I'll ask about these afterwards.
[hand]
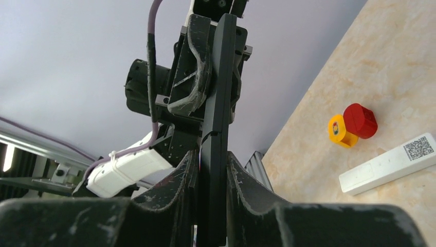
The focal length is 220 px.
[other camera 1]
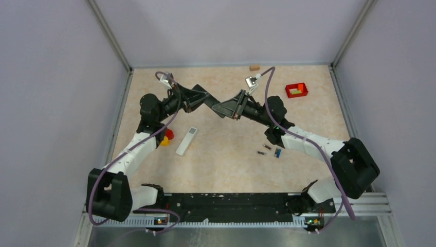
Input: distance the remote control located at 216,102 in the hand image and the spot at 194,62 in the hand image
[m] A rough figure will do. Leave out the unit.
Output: 0.09
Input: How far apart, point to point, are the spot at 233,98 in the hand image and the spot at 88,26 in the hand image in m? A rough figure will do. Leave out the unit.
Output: 0.63
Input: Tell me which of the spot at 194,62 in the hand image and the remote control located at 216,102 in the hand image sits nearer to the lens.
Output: remote control located at 216,102 in the hand image
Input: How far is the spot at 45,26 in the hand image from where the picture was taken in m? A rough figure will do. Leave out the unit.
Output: 0.59
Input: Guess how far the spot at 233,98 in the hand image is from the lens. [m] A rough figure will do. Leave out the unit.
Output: 0.14
